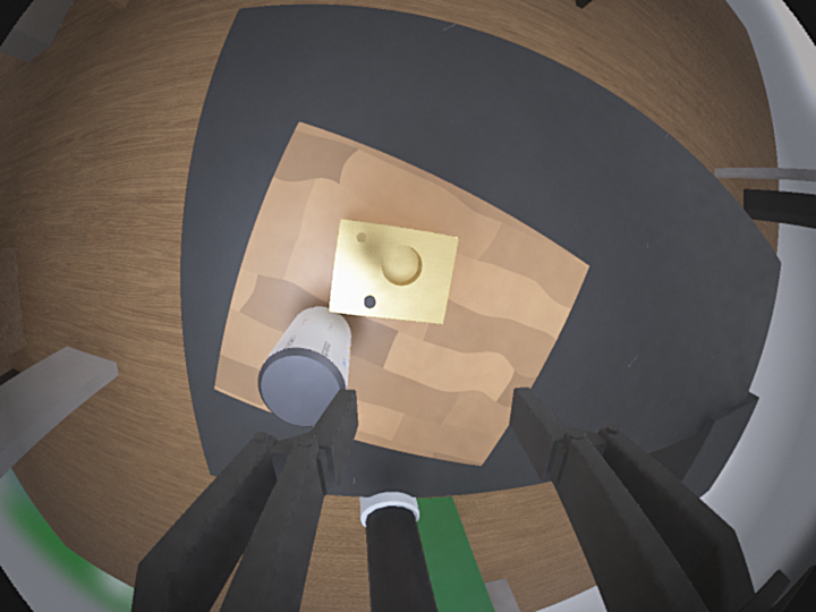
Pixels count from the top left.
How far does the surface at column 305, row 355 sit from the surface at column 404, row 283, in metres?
0.117
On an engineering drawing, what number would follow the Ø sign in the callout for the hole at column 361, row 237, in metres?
0.008
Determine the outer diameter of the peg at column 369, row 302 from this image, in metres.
0.012
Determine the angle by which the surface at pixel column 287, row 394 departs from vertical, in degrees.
90
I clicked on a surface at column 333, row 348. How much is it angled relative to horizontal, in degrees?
90
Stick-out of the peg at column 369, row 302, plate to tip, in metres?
0.006
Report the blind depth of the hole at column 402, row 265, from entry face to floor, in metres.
0.020
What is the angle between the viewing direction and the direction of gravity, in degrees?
17
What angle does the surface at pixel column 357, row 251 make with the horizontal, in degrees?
0
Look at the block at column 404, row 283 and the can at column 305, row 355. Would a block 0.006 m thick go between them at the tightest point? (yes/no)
yes
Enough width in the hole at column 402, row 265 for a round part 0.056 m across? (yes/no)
no
